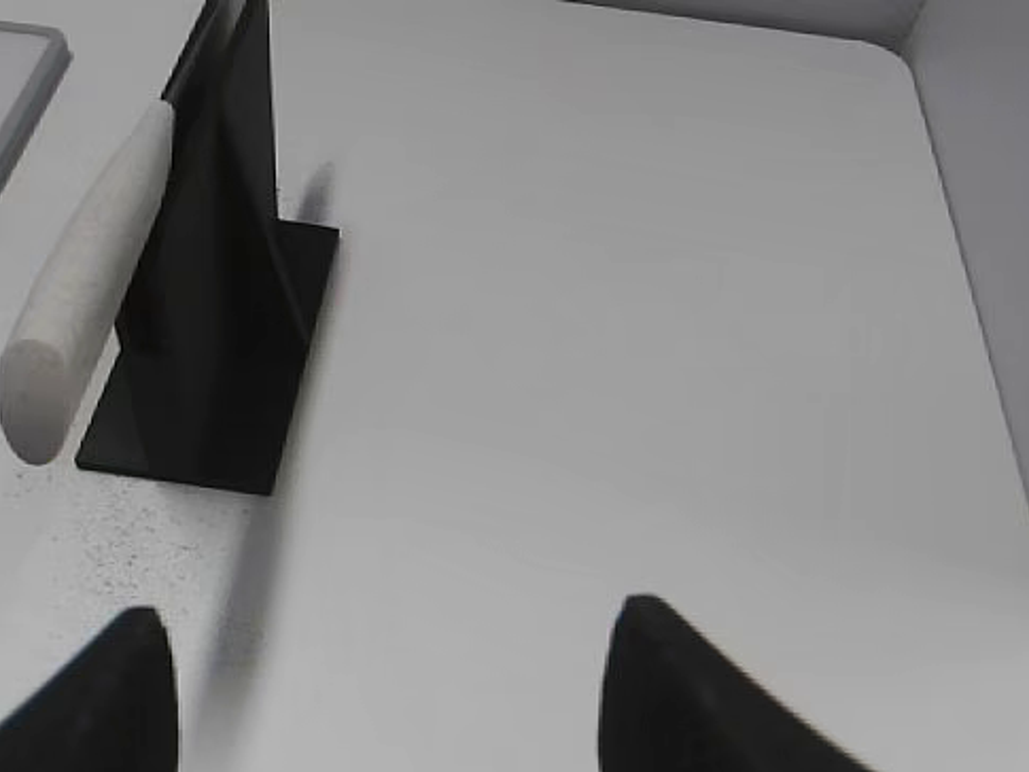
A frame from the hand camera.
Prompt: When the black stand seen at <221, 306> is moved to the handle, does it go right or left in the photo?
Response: left

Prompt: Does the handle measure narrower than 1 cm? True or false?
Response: false

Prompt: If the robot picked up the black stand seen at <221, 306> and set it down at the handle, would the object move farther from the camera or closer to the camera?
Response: closer

